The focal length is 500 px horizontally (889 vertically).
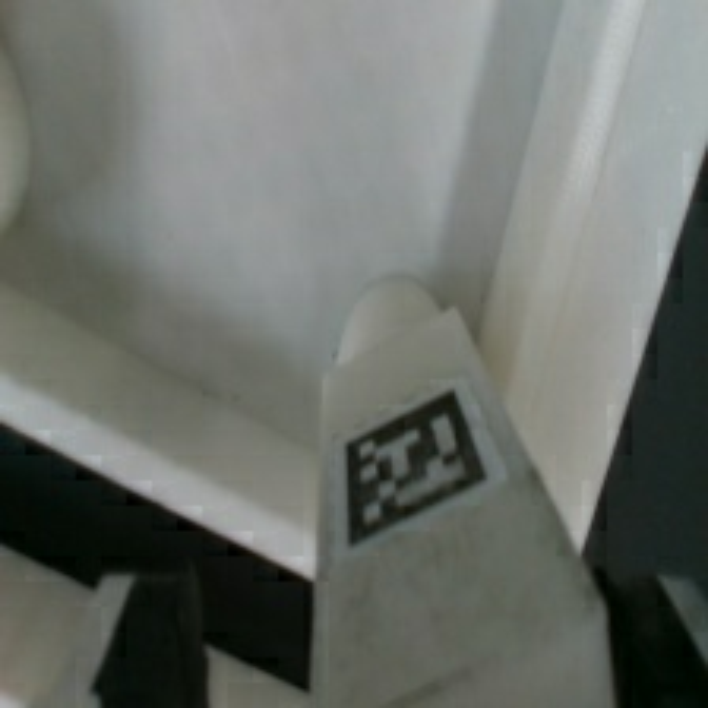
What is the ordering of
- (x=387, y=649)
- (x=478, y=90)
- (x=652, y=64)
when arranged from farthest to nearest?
(x=478, y=90) → (x=652, y=64) → (x=387, y=649)

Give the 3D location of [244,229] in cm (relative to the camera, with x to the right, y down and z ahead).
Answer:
(-3.0, -1.8, 13.1)

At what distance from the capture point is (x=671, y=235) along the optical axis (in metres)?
0.110

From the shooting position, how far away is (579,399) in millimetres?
117

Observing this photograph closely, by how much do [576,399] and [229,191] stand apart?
0.090m

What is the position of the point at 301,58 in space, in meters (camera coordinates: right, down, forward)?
(-0.014, -0.041, 0.125)

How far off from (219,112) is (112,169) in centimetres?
2.9

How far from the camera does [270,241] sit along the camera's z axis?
5.21 inches

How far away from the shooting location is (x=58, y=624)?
145 millimetres

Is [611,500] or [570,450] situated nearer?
[570,450]

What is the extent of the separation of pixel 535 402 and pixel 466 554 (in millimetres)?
63

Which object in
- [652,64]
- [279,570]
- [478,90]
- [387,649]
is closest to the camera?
[387,649]

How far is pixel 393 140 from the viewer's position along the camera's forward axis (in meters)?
0.129

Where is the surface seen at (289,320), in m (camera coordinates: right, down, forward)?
(-0.019, -0.004, 0.136)

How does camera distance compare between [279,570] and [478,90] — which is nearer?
[478,90]

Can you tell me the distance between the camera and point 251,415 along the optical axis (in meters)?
0.141

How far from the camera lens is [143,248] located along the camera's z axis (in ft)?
0.430

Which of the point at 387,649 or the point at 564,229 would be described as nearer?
the point at 387,649

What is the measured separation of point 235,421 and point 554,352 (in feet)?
0.274

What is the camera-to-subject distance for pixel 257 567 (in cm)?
15.0

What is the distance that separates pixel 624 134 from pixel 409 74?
0.164ft

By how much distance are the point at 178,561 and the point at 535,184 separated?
0.115 metres

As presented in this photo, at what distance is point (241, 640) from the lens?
0.504ft
